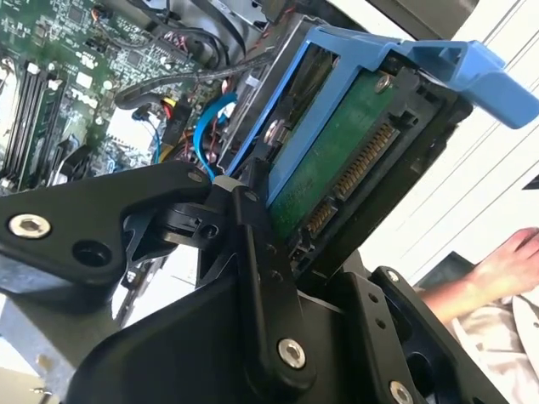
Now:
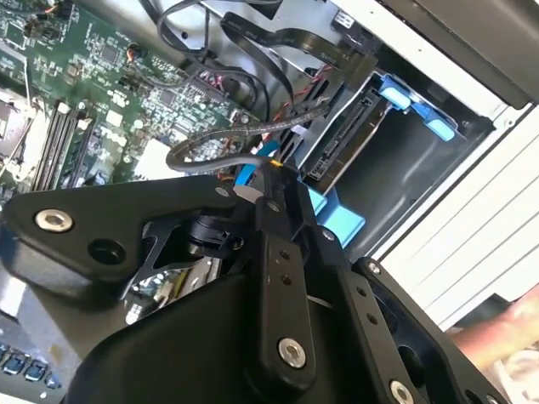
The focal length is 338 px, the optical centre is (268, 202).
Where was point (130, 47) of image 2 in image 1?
[94, 7]
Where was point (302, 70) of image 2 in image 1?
[251, 23]
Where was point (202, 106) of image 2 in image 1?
[168, 67]
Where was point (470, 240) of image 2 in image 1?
[426, 197]
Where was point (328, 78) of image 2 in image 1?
[276, 32]
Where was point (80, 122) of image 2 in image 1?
[50, 82]
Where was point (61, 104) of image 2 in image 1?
[31, 64]
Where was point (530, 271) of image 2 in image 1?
[490, 233]
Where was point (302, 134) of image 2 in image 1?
[255, 86]
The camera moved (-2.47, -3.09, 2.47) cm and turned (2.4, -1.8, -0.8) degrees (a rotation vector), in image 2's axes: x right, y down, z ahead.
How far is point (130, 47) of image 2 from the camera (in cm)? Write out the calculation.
Same point in image 1: (94, 7)
Lens distortion: small
With the camera's turn undone = (94, 7) rotated by (-2.4, 1.8, 0.8) degrees = (113, 26)
Disparity in y = 26 - 47 = -21 px
Pixels from centre = 26 - 202 = -176 px
Depth = (focal length * move down - pixels from centre * move ahead) / disparity = (338 * (-3.09) - (-176) * 2.47) / (-21) = (-1044.42 - (-434.72)) / (-21) = -609.7 / (-21) = 29.0 cm
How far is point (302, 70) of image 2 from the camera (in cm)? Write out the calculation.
Same point in image 1: (251, 23)
Lens distortion: small
With the camera's turn undone = (251, 23) rotated by (-2.4, 1.8, 0.8) degrees = (264, 41)
Disparity in x = 264 - 302 = -38 px
Pixels from centre = 264 - 268 = -4 px
Depth = (focal length * move right - pixels from centre * move ahead) / disparity = (338 * (-2.47) - (-4) * 2.47) / (-38) = (-834.86 - (-9.88)) / (-38) = -824.98 / (-38) = 21.7 cm
